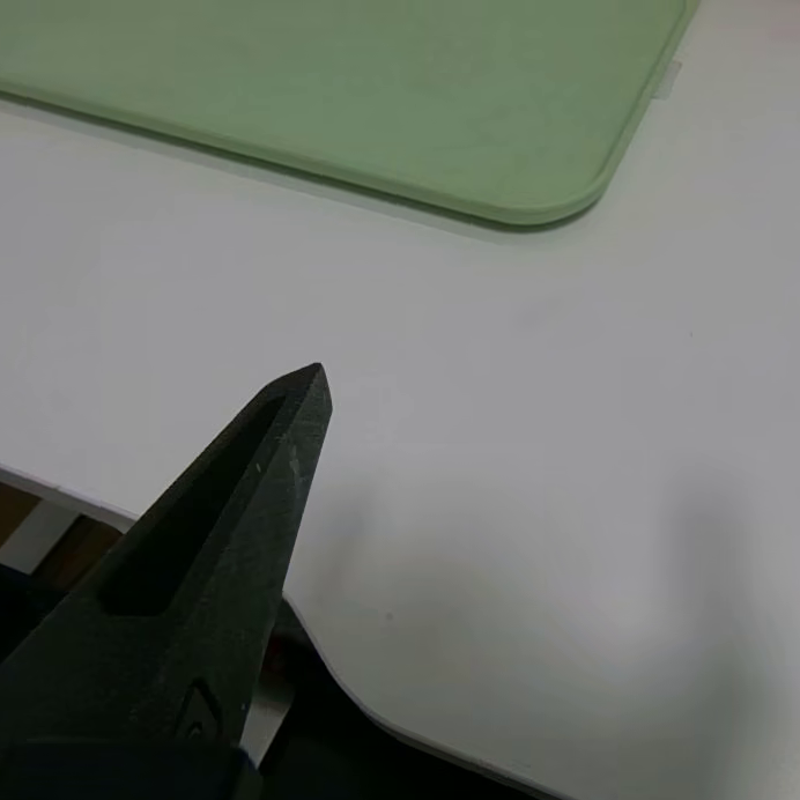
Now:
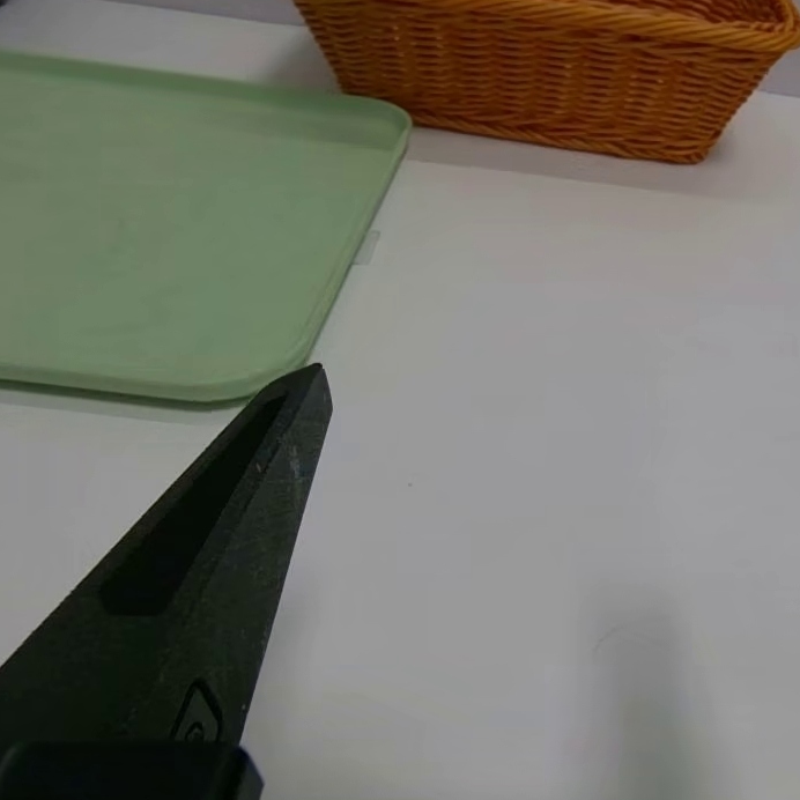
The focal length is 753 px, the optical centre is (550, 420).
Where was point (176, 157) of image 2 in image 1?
out of view
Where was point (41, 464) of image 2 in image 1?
[377, 262]
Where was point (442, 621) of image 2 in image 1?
[707, 464]
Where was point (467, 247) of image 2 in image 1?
[769, 90]
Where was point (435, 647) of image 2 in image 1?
[699, 486]
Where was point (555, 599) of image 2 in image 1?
out of view
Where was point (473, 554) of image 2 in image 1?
[742, 409]
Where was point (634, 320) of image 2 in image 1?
out of view
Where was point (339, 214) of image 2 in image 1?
[641, 41]
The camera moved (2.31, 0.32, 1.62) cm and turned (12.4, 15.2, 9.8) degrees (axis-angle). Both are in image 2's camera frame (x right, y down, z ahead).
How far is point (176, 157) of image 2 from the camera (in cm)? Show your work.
Match in image 1: out of view, so can't triangulate
Depth ≈ 38.2 cm
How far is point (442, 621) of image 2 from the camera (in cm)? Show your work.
Match in image 1: (707, 464)
Lens distortion: small
Without the rotation = (707, 464) rotated by (-12.4, -15.2, -9.8) degrees = (526, 619)
Disparity in x = 526 − 442 = 84 px
Pixels from centre = 526 − 550 = -24 px
Depth = (focal length × move right − pixels from centre × move ahead) ÷ disparity = (753 × 2.31 − (-24) × 1.62) ÷ 84 = (1739.43 − (-38.88)) ÷ 84 = 1778.31 ÷ 84 = 21.2 cm
